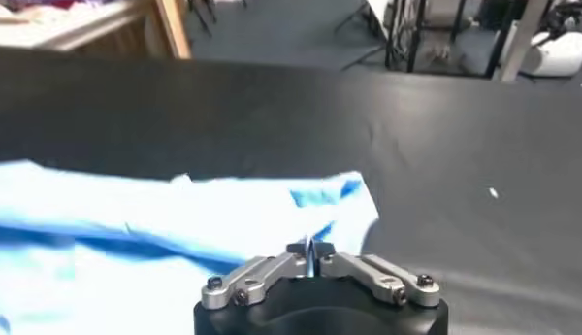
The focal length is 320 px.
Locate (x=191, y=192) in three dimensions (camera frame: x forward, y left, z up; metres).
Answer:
(0.271, 0.084, -0.021)

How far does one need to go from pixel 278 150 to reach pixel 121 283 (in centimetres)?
19.7

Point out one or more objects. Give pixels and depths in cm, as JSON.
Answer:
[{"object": "T-shirt", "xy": [155, 230], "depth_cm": 25.1}]

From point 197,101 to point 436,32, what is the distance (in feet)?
10.133

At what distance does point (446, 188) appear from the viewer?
0.986 ft

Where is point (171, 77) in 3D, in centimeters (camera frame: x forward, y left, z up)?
(51.8, 19.4, 14.6)

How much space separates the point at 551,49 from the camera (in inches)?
80.22

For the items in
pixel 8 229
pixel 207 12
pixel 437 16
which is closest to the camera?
pixel 8 229

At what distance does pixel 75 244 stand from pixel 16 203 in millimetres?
54

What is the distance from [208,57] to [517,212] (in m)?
2.812

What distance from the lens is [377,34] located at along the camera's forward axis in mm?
2969

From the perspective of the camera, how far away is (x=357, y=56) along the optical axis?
2583 millimetres

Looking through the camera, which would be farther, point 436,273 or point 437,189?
point 437,189

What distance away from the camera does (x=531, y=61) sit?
2.104 metres

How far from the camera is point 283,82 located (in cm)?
48.7

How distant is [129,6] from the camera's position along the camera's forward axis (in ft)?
3.255

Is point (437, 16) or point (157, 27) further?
point (437, 16)

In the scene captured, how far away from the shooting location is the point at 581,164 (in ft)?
1.039
